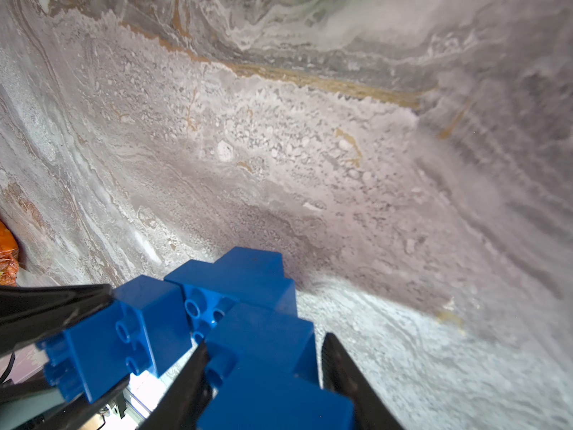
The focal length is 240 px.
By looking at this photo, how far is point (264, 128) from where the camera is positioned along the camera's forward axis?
4.35 inches

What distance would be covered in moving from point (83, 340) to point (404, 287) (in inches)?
5.06

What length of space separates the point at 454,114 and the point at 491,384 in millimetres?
98

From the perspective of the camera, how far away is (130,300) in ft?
0.321

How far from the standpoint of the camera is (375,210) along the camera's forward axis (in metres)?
0.101

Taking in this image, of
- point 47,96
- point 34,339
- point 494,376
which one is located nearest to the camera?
point 34,339

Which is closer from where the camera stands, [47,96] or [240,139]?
[240,139]

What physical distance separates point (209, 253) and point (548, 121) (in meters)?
0.156

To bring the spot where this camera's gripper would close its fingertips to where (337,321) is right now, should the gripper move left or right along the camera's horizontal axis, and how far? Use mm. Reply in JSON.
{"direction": "right", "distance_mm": 33}

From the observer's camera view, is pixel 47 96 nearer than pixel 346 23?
No

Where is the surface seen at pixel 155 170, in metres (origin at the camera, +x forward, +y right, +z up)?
(0.153, -0.088, 0.028)

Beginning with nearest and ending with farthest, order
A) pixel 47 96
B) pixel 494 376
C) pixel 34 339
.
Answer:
pixel 34 339 < pixel 494 376 < pixel 47 96

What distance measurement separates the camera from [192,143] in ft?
0.434

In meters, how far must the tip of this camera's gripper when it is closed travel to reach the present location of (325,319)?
0.043

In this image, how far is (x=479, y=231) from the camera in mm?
89

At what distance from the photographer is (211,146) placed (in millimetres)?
127

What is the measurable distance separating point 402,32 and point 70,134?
0.802 ft

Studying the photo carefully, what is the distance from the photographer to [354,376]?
7.6cm

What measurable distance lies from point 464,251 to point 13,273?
590 mm

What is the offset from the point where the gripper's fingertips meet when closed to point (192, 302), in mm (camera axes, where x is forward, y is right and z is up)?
(8, -34, 13)

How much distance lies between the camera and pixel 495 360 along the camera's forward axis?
10.0 centimetres

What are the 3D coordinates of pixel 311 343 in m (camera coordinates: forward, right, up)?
(0.080, 0.008, -0.039)

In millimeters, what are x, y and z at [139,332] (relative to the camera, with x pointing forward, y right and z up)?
(95, -60, -45)

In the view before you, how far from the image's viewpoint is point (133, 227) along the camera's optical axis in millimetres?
186

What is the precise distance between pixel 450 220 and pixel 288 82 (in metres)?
0.079

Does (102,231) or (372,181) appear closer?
(372,181)

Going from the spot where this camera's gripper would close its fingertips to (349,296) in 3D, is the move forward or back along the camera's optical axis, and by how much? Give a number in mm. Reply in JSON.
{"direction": "forward", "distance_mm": 23}
